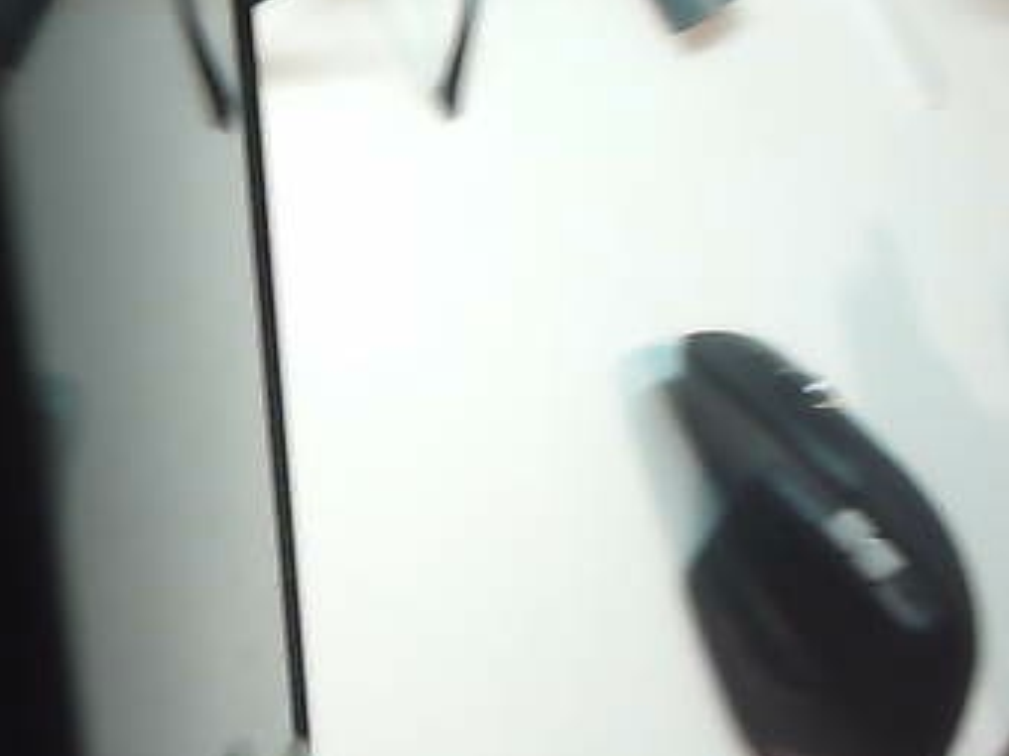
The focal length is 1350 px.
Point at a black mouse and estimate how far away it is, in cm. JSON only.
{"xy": [819, 578], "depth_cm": 31.8}
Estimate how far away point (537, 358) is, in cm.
32.8
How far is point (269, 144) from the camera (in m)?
0.29
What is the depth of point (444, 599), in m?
0.27
